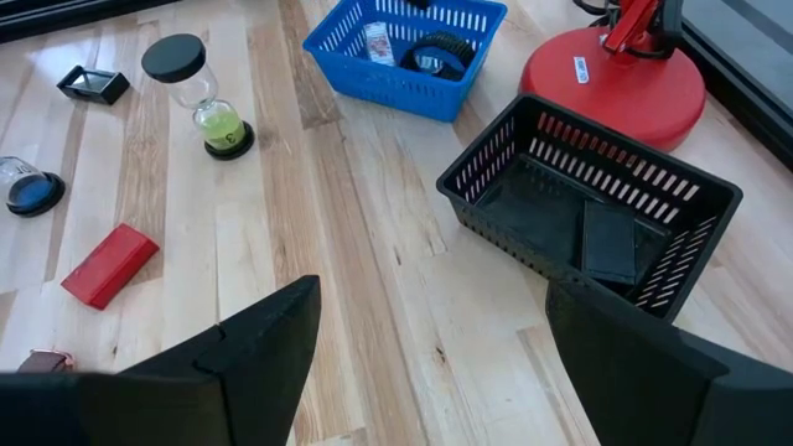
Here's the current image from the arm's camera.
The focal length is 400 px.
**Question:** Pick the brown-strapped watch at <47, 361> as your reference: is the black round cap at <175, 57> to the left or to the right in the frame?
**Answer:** right

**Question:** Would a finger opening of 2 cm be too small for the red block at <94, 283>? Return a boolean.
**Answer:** true

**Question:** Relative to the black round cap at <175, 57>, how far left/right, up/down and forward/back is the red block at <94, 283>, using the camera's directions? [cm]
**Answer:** left: 6.3, down: 16.6, forward: 0.5

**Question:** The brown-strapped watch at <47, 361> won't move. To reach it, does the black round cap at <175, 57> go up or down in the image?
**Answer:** down

